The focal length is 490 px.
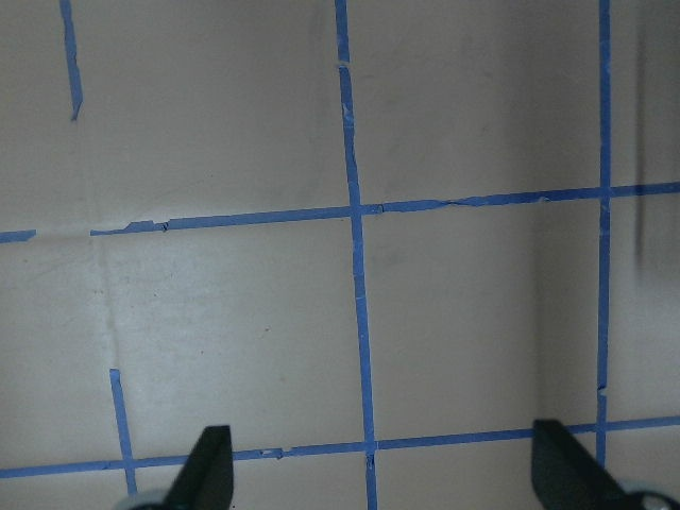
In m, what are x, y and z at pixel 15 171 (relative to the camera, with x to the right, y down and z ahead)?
(-0.306, -0.074, 0.452)

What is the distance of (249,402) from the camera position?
0.492 meters

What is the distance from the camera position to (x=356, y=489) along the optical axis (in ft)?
1.668

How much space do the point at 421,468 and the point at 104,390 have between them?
1.080ft

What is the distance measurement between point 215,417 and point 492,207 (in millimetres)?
342

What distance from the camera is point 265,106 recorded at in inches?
17.65

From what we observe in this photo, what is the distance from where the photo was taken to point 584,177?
1.522ft

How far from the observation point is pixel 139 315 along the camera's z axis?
1.561ft

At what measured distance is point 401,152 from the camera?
45.7 centimetres

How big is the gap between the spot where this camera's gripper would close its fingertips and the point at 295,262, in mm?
321

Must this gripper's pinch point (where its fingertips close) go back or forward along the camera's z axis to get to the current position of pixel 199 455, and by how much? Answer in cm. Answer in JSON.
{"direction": "back", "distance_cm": 3.5}

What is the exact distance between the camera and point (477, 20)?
440 millimetres

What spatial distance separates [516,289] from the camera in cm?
47.9

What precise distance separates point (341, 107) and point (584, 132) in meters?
0.228

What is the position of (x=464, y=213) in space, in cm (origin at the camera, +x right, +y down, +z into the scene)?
(11.3, -3.7, 46.7)

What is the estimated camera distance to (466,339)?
1.595ft

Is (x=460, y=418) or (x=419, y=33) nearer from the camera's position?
(x=419, y=33)

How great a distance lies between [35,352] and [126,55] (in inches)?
11.72

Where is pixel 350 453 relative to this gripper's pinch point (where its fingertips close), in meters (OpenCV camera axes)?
(-0.007, 0.146, 0.343)

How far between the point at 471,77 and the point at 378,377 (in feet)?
0.984

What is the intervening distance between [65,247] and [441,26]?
0.404 m

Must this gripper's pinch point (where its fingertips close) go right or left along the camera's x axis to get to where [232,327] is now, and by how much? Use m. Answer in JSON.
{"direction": "left", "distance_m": 0.122}

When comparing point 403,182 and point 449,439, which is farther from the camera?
point 449,439

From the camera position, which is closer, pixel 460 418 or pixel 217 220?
pixel 217 220

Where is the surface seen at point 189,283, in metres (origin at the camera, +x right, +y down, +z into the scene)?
(-0.151, 0.030, 0.472)
